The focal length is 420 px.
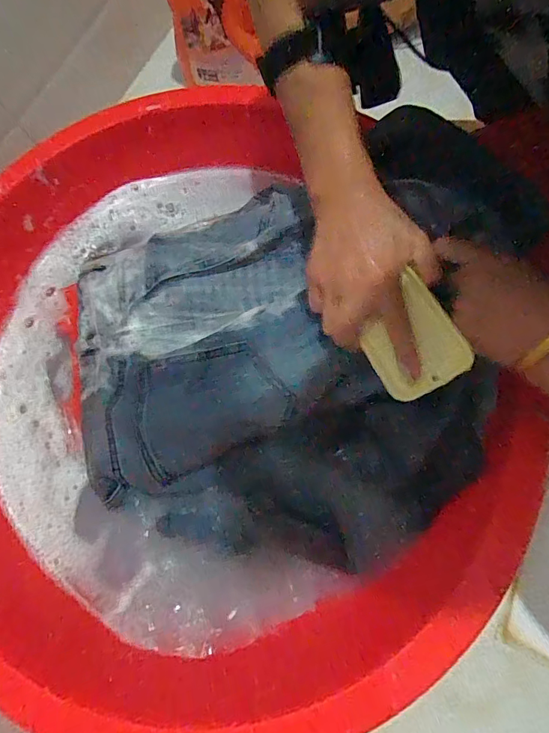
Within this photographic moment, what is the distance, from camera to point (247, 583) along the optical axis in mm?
460

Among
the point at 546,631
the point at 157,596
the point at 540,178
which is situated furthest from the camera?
the point at 546,631

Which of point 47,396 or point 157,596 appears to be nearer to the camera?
point 157,596

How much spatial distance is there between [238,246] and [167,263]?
9.5 cm

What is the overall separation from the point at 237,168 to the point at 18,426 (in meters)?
0.434

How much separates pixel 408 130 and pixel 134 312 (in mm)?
336

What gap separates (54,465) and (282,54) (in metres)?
0.484

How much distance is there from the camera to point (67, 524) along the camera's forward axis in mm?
485

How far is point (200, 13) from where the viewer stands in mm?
500

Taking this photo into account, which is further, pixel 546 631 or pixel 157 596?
pixel 546 631

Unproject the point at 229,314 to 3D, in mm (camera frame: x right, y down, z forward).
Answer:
(-49, -58, 441)

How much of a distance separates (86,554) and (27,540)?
0.070m

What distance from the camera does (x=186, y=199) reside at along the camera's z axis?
55.8cm

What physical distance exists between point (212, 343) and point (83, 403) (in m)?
0.199

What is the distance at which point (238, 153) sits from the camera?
0.538m

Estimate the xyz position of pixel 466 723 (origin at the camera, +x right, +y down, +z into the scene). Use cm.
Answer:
(19.5, 36.0, 48.9)

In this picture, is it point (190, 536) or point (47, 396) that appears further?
point (47, 396)

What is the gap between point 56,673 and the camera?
397mm

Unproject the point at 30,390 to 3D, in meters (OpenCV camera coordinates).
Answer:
(-0.302, 0.027, 0.515)

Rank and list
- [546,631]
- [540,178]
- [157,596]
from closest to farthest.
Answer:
[540,178], [157,596], [546,631]

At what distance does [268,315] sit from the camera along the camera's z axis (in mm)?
399

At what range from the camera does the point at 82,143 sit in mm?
465

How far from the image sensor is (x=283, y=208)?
406mm
